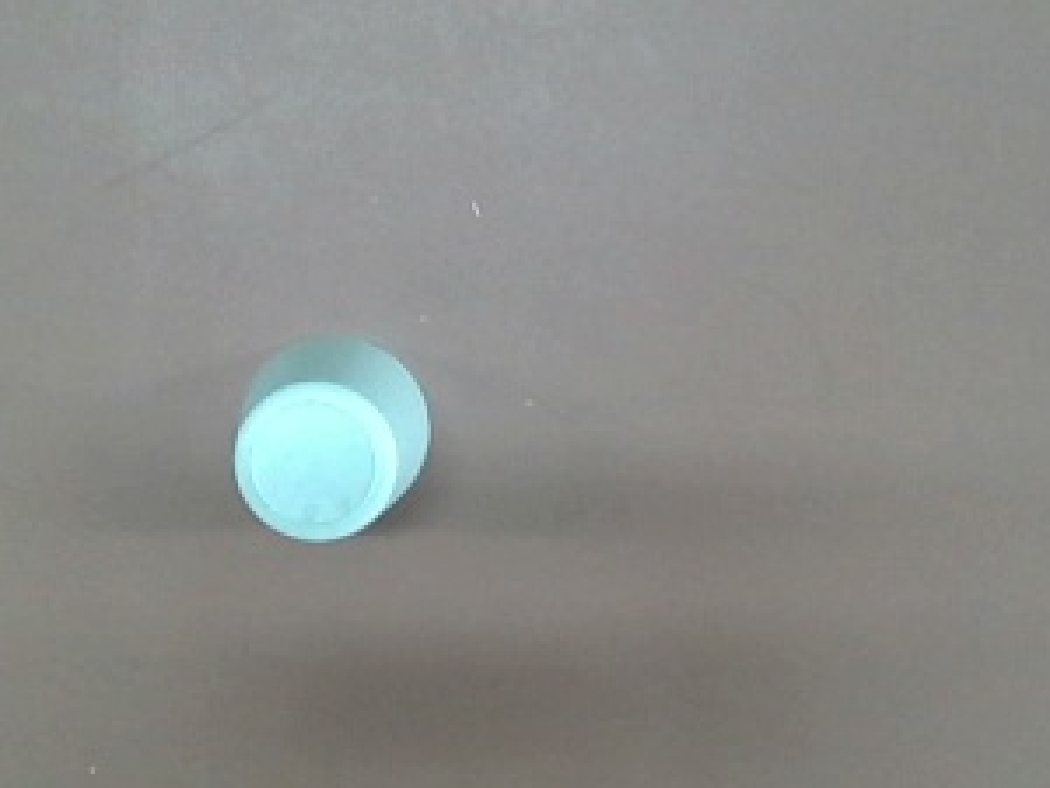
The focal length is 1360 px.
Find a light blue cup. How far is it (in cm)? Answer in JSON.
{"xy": [334, 436], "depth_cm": 46.2}
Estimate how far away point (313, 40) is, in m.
0.527
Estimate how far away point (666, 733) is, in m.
0.567
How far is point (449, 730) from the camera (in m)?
0.567
